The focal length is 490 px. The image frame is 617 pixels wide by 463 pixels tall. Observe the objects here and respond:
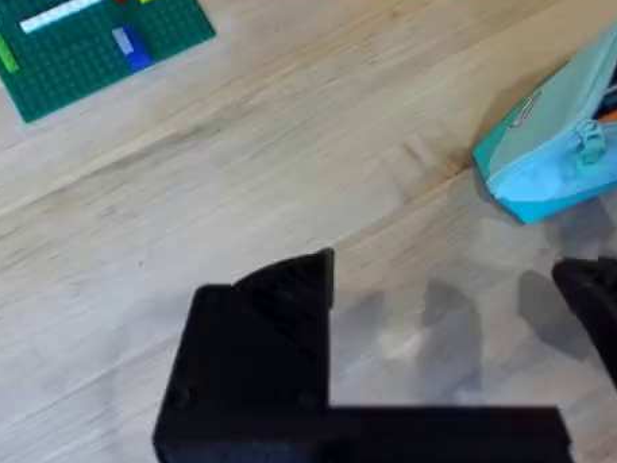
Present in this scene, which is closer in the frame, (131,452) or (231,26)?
(131,452)

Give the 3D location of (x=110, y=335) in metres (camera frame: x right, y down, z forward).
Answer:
(-0.141, 0.074, 0.357)

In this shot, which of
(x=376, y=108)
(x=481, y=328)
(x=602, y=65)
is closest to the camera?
(x=602, y=65)

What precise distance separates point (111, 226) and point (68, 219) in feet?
0.10

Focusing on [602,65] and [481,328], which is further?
[481,328]

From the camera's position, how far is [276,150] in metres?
0.39

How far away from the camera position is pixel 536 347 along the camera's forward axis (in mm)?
370

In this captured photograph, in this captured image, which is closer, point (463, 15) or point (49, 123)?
point (49, 123)

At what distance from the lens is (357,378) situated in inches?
14.14

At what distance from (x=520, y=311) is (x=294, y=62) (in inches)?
10.60

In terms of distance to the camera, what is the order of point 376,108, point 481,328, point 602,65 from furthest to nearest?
point 376,108 > point 481,328 > point 602,65

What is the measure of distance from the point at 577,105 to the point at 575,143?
2.5cm

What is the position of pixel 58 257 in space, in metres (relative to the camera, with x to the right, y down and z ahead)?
(-0.180, 0.019, 0.367)

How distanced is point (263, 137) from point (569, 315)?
279 mm

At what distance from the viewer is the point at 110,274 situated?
0.37m

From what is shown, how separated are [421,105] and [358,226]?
0.12m

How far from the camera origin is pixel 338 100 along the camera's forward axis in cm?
40.3

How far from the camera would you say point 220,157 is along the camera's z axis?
388 millimetres

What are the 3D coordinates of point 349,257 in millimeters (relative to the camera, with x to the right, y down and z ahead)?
(31, 20, 377)

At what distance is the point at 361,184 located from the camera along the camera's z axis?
389 millimetres

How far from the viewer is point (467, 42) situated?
1.379 ft

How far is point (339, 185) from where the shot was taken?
0.39 m

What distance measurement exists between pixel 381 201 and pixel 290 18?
0.17 metres
